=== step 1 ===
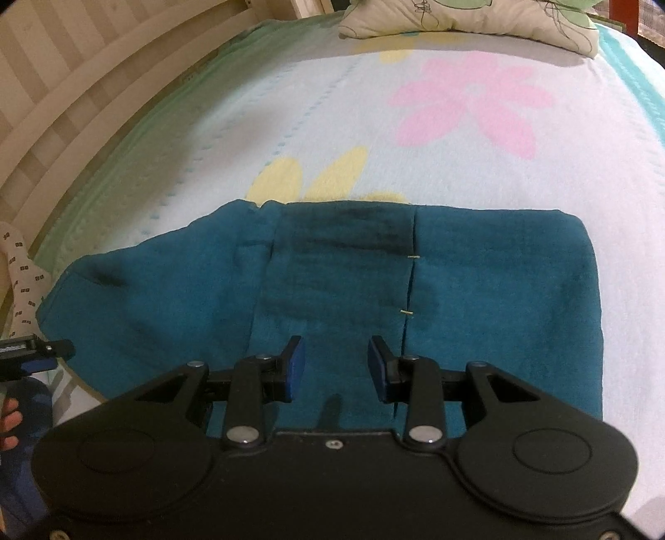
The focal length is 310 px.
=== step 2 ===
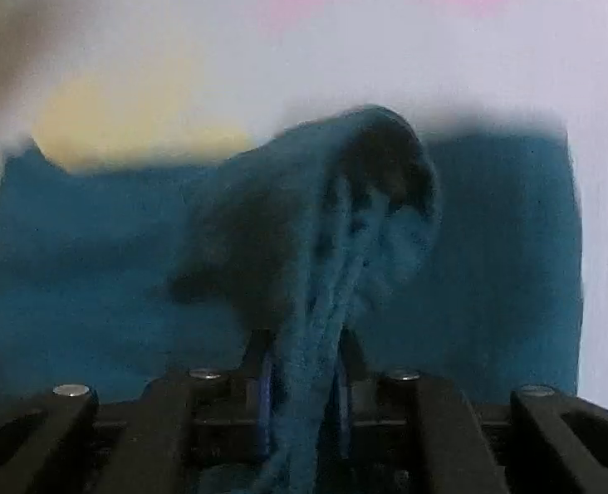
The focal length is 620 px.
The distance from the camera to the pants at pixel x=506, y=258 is 18 cm.
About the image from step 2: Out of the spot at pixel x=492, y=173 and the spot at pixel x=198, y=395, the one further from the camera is the spot at pixel x=492, y=173.
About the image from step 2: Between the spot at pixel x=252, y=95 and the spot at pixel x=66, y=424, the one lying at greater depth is the spot at pixel x=252, y=95.
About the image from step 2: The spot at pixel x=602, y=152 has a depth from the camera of 21 cm.
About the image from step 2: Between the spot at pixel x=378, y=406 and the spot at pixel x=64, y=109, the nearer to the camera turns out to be the spot at pixel x=378, y=406.
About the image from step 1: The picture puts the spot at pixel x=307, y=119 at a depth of 39 cm.
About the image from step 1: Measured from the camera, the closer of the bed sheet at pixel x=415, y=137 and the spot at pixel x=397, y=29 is the bed sheet at pixel x=415, y=137.
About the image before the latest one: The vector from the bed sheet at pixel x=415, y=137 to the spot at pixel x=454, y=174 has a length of 7 cm.
